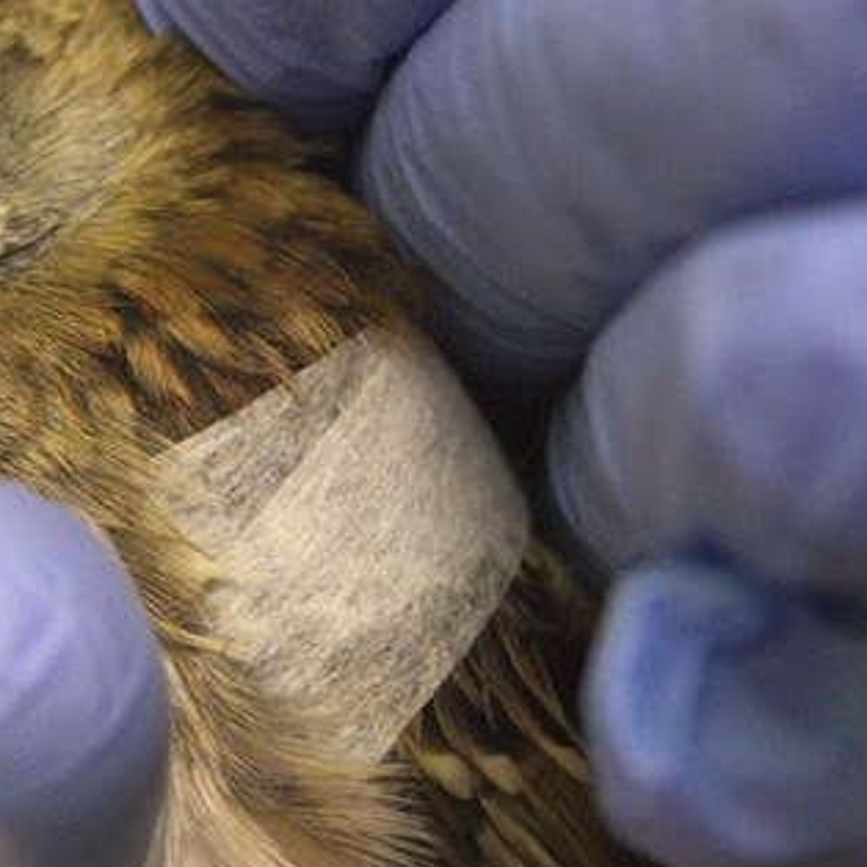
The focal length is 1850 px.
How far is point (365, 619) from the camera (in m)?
0.106
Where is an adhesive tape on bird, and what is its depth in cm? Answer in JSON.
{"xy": [354, 531], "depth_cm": 10.7}
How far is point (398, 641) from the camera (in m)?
0.106
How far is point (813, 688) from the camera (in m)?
0.096
